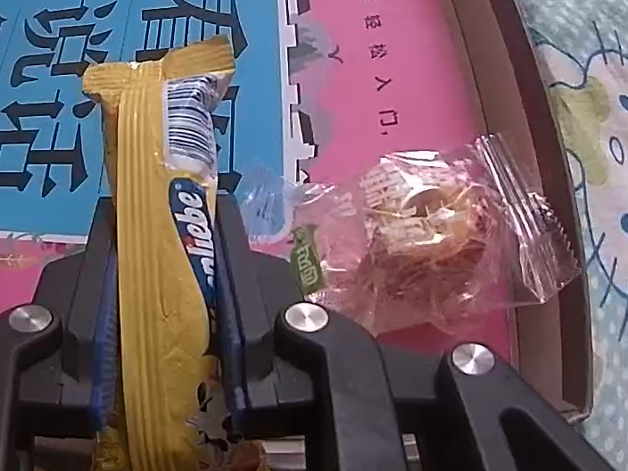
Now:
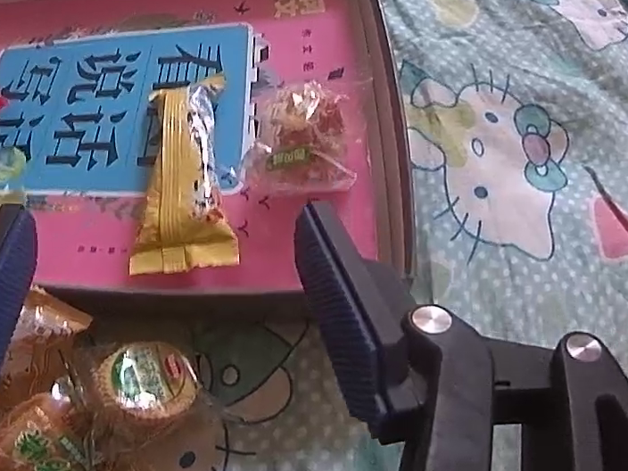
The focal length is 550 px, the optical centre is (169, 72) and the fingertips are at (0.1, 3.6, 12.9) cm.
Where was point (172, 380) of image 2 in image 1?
out of view
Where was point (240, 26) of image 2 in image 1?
out of view
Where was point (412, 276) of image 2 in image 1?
[586, 415]
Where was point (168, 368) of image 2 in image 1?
out of view
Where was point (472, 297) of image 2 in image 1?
[625, 391]
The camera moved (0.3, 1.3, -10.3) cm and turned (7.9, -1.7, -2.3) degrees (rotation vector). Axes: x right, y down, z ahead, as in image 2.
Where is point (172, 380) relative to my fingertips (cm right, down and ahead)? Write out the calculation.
In image 1: out of view, so can't triangulate
Depth by eye ≈ 16.6 cm
Right of the camera ≈ 0.1 cm
Down from the camera ≈ 10.5 cm
Offset = (right, down, depth) - fingertips = (0.1, 10.5, 16.6) - (0.1, 3.6, 12.9) = (0.0, 6.9, 3.7) cm
Between the fingers? no
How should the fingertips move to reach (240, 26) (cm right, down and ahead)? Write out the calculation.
In image 1: out of view, so can't triangulate
Depth by eye ≈ 31.5 cm
Right of the camera = (x - centre x) × depth / focal length = (240 - 169) × 31.5 / 550 = 4.1 cm
Down from the camera = (y - centre y) × depth / focal length = (26 - 72) × 31.5 / 550 = -2.6 cm
Offset = (right, down, depth) - fingertips = (4.1, -2.6, 31.5) - (0.1, 3.6, 12.9) = (4.0, -6.2, 18.6) cm
Between the fingers? no
